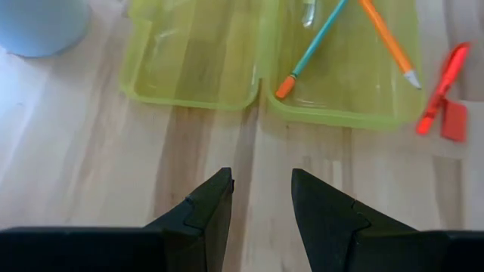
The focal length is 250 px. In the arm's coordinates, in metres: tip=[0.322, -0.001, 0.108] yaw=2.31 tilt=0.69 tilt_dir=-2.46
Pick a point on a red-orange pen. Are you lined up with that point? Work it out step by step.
Red-orange pen: at (456, 60)
Going straight down, the gripper lands at: (249, 203)
Error right in the image ~ 0.235 m
Error up in the image ~ 0.155 m
Image right, in the arm's axes = (cos(yaw), sin(yaw)) = (cos(2.31), sin(2.31)) = (-0.674, 0.739)
Image up, in the arm's axes = (-sin(yaw), cos(yaw)) = (-0.739, -0.674)
Move = error right * image right + error up * image up = 0.235 * (-0.674, 0.739) + 0.155 * (-0.739, -0.674) = (-0.273, 0.069) m
Goal = tip + move = (0.322, -0.001) + (-0.273, 0.069) = (0.049, 0.068) m
Length of the move = sqrt((-0.273)**2 + 0.069**2) = 0.282 m
Lined up (within 0.02 m)? 0.282 >= 0.02, so no
